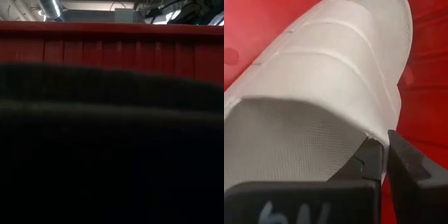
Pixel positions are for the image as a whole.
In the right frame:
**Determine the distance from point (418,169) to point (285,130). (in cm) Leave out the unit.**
9.7

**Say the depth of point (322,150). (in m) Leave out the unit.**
0.144

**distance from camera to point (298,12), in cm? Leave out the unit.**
19.6

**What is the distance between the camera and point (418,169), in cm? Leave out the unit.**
6.5

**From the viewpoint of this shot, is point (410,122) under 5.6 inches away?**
no

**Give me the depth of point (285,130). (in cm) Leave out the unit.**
14.0

